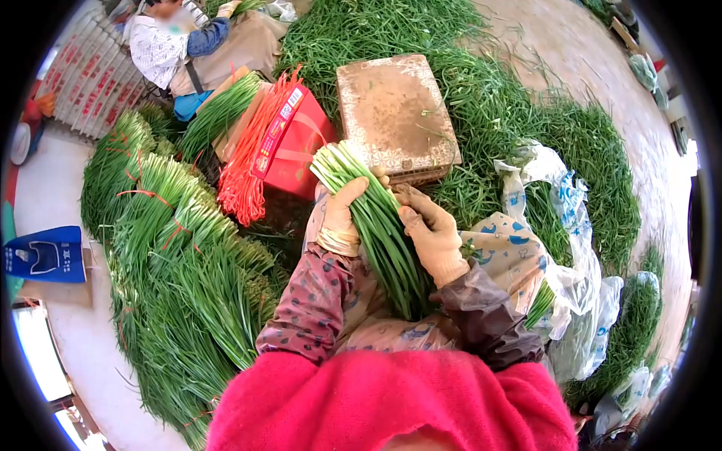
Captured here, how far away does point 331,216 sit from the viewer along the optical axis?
1.074 feet

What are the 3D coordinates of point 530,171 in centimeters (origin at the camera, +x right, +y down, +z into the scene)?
(60.4, -19.4, 60.2)

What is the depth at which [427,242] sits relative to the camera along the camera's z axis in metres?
0.290

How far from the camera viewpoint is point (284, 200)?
0.954m

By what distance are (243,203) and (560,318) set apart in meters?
1.031

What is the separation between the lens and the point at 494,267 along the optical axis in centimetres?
44.0

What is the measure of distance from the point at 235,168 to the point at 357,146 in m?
0.347

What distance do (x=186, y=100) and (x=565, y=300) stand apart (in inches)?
71.15

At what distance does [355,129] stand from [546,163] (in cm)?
70.0

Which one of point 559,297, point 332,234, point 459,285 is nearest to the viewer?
point 459,285

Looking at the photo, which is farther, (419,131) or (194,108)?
(194,108)

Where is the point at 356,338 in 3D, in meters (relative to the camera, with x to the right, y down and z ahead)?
(0.004, 0.181, 0.349)

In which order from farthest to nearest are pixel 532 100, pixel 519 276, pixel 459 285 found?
pixel 532 100
pixel 519 276
pixel 459 285

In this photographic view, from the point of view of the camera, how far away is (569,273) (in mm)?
548

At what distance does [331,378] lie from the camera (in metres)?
0.216

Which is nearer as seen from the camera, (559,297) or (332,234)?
(332,234)

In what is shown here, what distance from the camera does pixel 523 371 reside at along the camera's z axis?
0.635 ft

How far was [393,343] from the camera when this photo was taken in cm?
31.1

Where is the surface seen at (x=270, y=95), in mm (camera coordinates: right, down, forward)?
(-237, -373, 539)

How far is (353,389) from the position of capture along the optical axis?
199mm

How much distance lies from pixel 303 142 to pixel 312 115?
3.56 inches

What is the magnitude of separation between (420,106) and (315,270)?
23.06 inches

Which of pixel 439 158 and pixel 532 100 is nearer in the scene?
pixel 439 158
